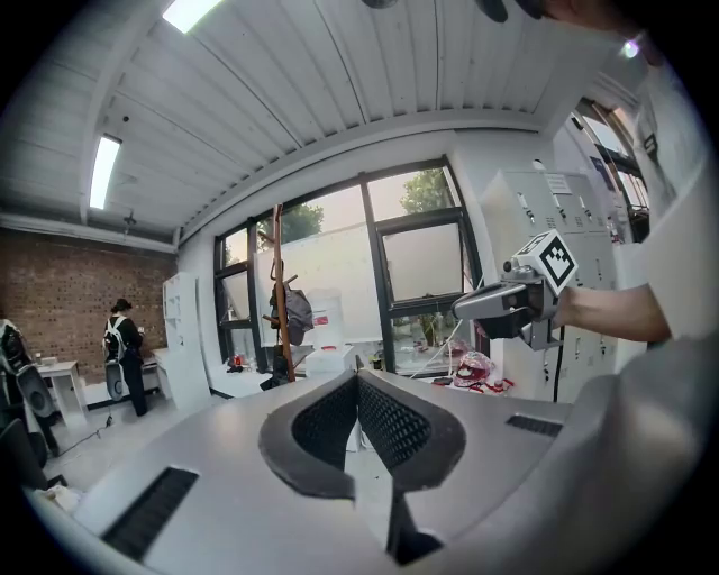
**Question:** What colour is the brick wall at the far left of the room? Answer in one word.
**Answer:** Brown

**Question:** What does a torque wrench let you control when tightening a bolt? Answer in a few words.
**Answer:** How much torque is applied

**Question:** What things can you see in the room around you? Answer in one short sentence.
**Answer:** I can see windows, lockers, a coat stand, ceiling lights, a white shelf, a desk, people and a hand-held gripper with a marker cube.

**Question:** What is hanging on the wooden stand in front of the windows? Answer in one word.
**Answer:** Backpack

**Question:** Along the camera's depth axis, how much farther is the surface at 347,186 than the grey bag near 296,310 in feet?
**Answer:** 3.5

